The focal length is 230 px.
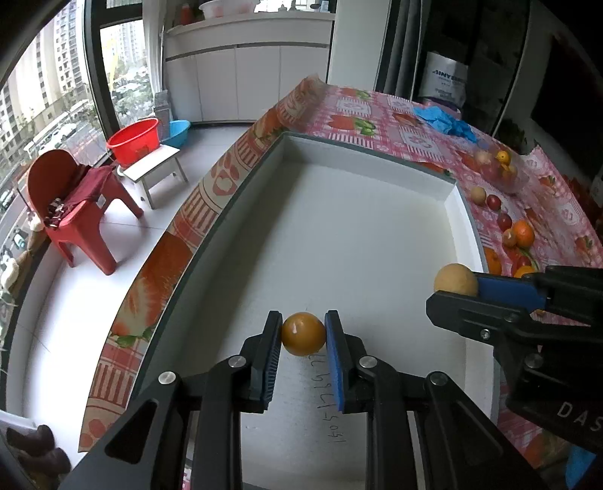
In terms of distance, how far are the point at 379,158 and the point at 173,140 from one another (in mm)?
1484

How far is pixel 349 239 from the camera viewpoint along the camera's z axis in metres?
0.193

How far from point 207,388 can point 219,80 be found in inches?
66.64

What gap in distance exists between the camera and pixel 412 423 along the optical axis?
0.351 ft

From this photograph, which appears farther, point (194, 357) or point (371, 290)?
point (371, 290)

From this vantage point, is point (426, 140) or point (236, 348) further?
point (426, 140)

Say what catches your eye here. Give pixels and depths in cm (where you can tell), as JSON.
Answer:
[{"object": "small yellow-orange fruit", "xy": [303, 334], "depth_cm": 10.9}, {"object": "shallow white box", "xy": [369, 149]}]

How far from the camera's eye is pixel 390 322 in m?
0.152

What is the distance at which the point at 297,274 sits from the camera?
6.66 inches

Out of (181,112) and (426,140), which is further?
(181,112)

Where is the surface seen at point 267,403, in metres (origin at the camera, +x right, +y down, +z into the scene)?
(-0.013, 0.051, 0.069)

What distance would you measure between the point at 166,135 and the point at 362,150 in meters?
1.513

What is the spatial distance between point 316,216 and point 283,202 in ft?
0.112

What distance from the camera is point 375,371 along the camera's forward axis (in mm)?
73

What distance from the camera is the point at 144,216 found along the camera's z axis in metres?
0.935

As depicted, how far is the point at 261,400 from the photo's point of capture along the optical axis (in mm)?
66

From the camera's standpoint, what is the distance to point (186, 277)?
0.130 m

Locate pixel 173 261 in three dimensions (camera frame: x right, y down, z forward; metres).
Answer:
(-0.095, 0.003, 0.151)
